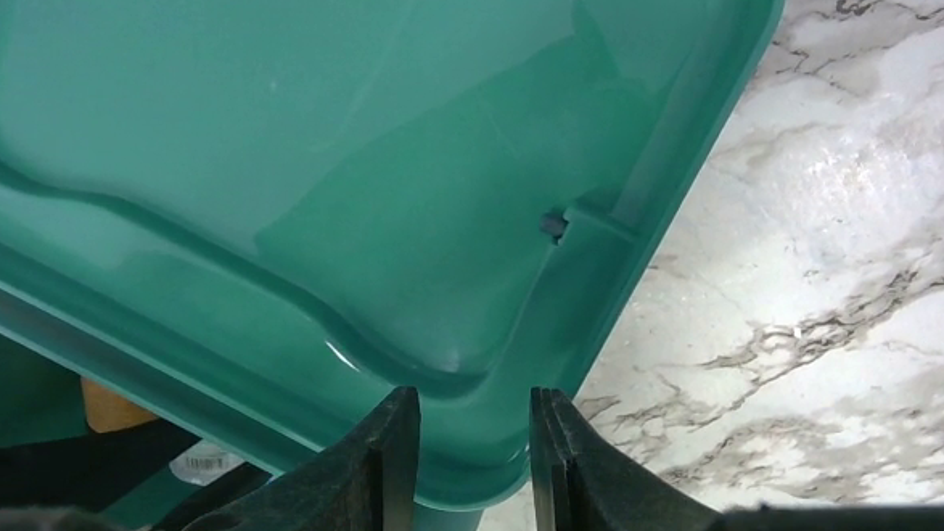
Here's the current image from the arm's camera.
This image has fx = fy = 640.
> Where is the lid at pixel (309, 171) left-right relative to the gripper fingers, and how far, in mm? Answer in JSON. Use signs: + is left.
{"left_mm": 45}
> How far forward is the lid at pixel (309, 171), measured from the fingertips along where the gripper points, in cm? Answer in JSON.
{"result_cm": 6}
